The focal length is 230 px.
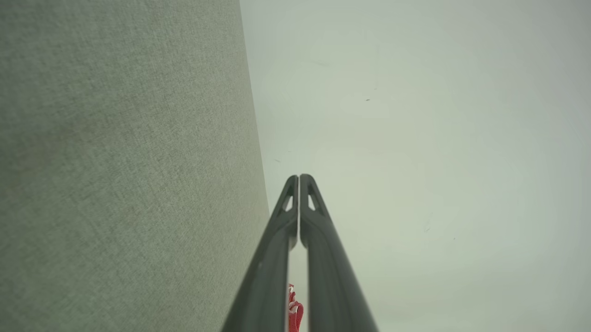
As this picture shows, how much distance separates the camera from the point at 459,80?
0.35m

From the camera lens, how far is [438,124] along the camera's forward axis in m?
0.38

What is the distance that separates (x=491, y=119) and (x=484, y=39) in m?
0.12

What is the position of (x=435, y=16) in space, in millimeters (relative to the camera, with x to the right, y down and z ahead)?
(216, -247, 334)

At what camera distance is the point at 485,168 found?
381 millimetres

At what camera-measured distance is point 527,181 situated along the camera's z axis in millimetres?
388

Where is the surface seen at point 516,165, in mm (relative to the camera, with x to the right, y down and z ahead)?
(388, -17, 377)

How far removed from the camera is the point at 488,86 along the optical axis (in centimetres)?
33.8

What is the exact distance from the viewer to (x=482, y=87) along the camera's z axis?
0.34m

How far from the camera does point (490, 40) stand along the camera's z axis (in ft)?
1.01

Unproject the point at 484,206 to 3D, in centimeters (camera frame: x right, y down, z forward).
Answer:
(35.6, 6.0, 41.0)

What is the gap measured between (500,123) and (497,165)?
0.08 m

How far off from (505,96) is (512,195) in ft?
0.61

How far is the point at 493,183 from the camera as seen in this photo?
1.281 feet

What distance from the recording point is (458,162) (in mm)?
392
